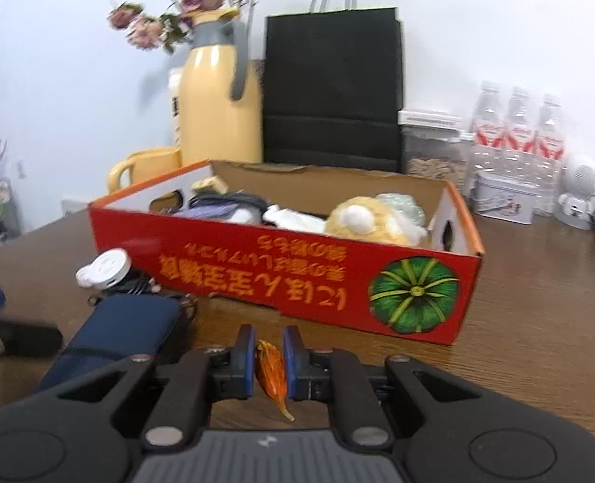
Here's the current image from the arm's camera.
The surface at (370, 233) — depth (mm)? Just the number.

246

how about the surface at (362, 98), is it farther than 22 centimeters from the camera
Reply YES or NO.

YES.

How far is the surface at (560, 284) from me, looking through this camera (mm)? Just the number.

305

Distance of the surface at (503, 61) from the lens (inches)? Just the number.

20.2

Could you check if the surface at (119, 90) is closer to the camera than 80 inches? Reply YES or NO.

YES.

